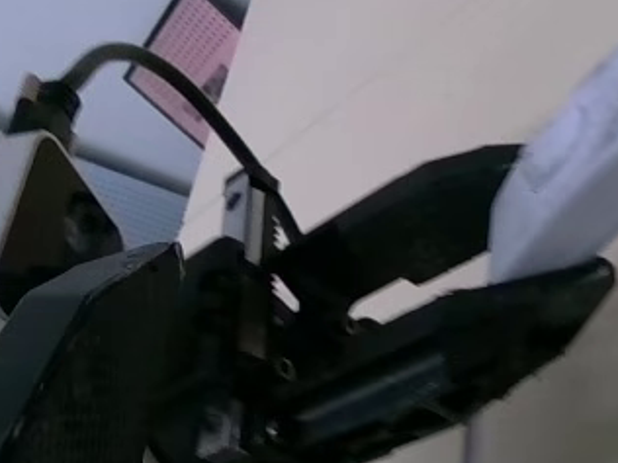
### How far off is pixel <335, 417> from whoever took this picture?
[A] 4 cm [B] 15 cm [C] 8 cm [D] 2 cm
B

### How far into the scene is pixel <472, 153>, counting from the camera?
[A] 33 cm [B] 16 cm
B

### what is distance of pixel <337, 434> to the camera
[A] 15 cm [B] 9 cm
A

### Depth estimate for pixel <487, 172>, please.
[A] 15 cm [B] 29 cm
A

